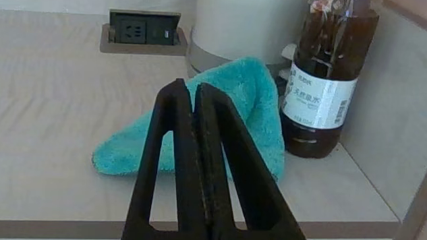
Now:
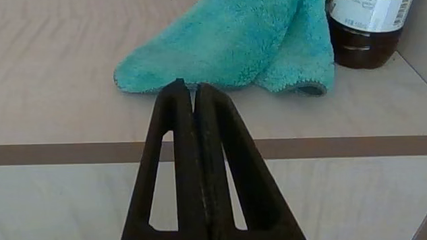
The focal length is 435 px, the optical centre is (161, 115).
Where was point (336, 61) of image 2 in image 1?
[288, 151]
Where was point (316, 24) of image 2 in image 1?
[269, 119]
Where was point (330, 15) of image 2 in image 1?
[282, 111]
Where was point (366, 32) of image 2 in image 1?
[312, 128]
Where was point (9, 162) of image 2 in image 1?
out of view
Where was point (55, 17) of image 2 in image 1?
[40, 97]
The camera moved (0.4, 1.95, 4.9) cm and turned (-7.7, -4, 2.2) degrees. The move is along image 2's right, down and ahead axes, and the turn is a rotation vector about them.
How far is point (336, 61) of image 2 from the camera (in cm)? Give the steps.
Same point in image 1: (288, 151)
Lens distortion: small
Without the rotation = (288, 151) rotated by (7.7, 4, -2.2) degrees = (322, 87)
Parallax in y = 87 - 61 = 26 px
Pixels from centre = 87 - 115 = -28 px
Depth = (focal length * move down - pixels from centre * move ahead) / parallax = (435 * 1.95 - (-28) * 4.9) / 26 = (848.25 - (-137.2)) / 26 = 985.45 / 26 = 37.9 cm
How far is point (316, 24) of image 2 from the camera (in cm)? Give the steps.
Same point in image 1: (269, 119)
Lens distortion: small
Without the rotation = (269, 119) rotated by (7.7, 4, -2.2) degrees = (302, 55)
Parallax in y = 55 - 24 = 31 px
Pixels from centre = 55 - 115 = -60 px
Depth = (focal length * move down - pixels from centre * move ahead) / parallax = (435 * 1.95 - (-60) * 4.9) / 31 = (848.25 - (-294)) / 31 = 1142.25 / 31 = 36.8 cm
